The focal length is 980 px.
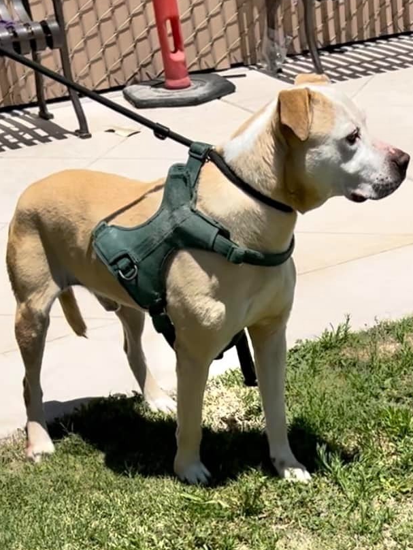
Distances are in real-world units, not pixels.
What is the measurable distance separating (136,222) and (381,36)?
6870 millimetres

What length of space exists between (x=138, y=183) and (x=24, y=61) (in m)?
0.61

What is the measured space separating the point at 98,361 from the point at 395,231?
198cm

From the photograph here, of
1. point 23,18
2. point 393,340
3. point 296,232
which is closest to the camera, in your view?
point 393,340

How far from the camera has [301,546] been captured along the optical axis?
312 centimetres

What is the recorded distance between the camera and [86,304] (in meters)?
4.96

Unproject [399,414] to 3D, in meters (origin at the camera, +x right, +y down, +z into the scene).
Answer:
(0.72, 0.52, 3.66)

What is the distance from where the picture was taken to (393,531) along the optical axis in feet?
10.3

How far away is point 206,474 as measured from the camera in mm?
3429

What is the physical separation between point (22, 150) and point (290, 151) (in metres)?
4.50

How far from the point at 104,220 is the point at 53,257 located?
31 cm

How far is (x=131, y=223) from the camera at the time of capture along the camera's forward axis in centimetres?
325

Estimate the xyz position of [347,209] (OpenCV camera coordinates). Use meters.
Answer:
(0.83, -0.38, 5.83)

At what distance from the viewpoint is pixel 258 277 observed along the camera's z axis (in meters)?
3.07

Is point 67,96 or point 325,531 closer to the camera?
point 325,531

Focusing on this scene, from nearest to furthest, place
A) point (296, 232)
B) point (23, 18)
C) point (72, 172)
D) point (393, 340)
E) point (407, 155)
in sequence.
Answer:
point (407, 155), point (72, 172), point (393, 340), point (296, 232), point (23, 18)

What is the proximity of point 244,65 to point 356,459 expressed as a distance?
19.5 ft

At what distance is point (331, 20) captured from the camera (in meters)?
9.11

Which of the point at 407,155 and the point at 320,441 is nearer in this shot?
the point at 407,155

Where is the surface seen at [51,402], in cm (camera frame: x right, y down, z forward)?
(-65, 53, 410)

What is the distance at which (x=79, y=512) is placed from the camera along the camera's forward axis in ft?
10.9

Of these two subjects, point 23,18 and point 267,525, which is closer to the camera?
point 267,525

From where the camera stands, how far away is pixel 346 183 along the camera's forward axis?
2922 mm
